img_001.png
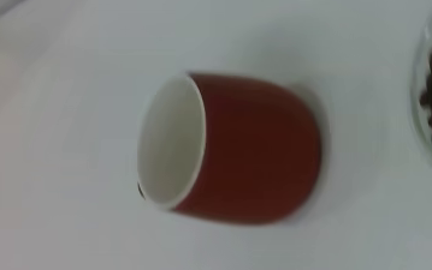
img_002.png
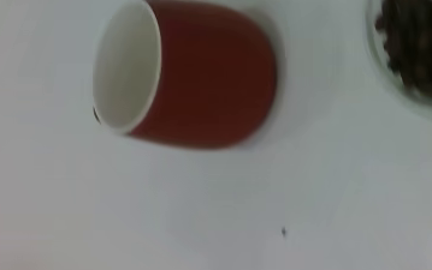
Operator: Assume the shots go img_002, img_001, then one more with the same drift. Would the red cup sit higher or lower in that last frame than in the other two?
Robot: lower
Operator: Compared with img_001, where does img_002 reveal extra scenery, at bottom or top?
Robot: bottom
